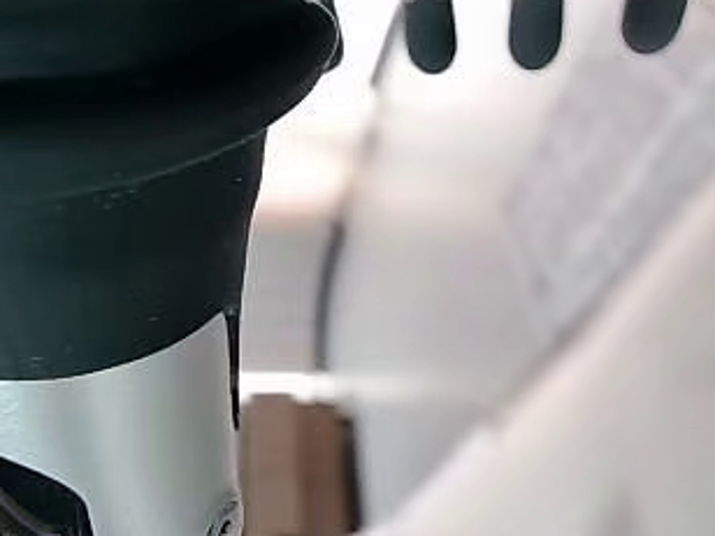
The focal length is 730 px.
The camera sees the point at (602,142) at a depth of 44.9 inches.
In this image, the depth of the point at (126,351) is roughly 2.7 inches.
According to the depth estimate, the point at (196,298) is 2.8 inches from the camera.
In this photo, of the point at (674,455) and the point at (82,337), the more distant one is the point at (674,455).
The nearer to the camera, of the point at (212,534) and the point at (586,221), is the point at (212,534).
